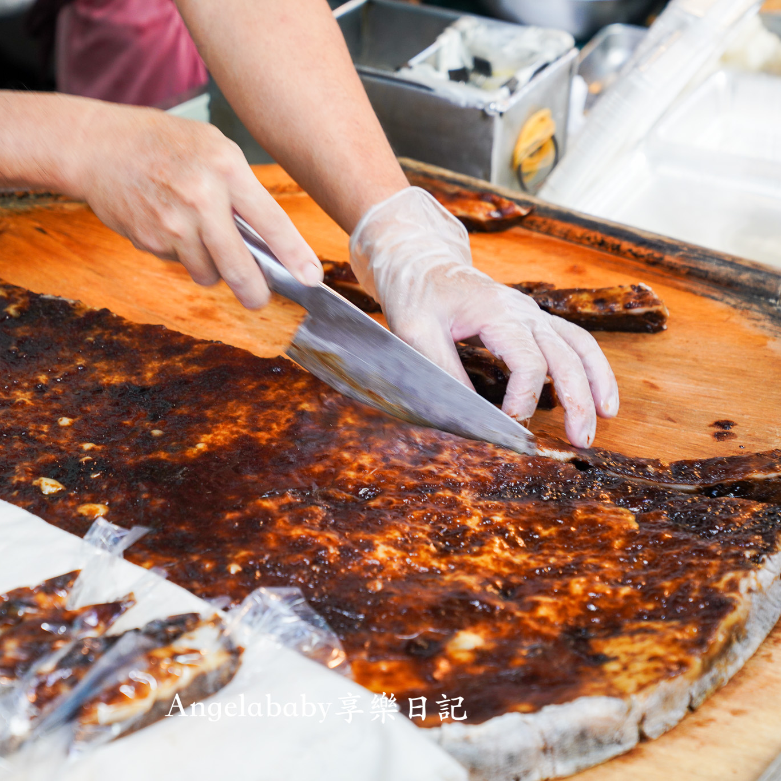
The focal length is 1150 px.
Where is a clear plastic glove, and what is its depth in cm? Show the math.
Pixel: (475, 307)
Edge pixels: (360, 220), (609, 417)
Span in the image = √((609 − 360)² + (417 − 220)²) = 318 px
Actual span ≈ 17.8 cm
Distance = focal length × actual span / span in the image = 1150 × 17.8 / 318 = 64.4 cm
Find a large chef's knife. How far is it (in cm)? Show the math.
Pixel: (380, 361)
Edge pixels: (234, 220), (532, 455)
Span in the image = √((532 − 234)² + (455 − 220)²) = 380 px
Actual span ≈ 19.7 cm
Distance = focal length × actual span / span in the image = 1150 × 19.7 / 380 = 59.6 cm
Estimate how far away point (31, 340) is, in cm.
67.0
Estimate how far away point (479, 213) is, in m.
0.782
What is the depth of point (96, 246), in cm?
78.7
